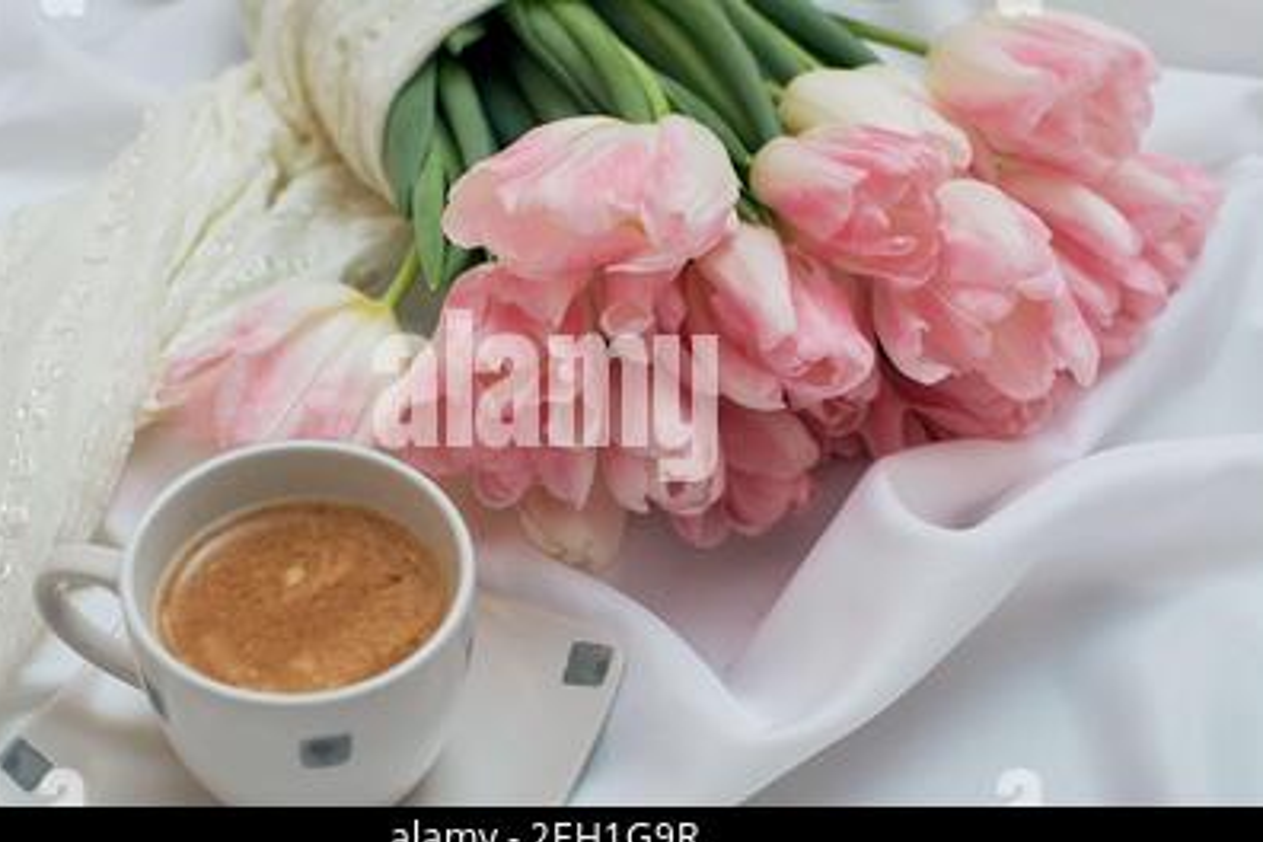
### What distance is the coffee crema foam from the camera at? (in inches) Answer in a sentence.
I'd estimate 26.2 inches.

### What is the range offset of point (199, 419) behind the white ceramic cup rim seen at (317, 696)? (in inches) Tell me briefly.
4.9 inches farther.

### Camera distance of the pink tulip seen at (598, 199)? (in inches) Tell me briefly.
26.1 inches, roughly.

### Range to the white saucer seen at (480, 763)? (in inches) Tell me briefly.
Roughly 27.2 inches.

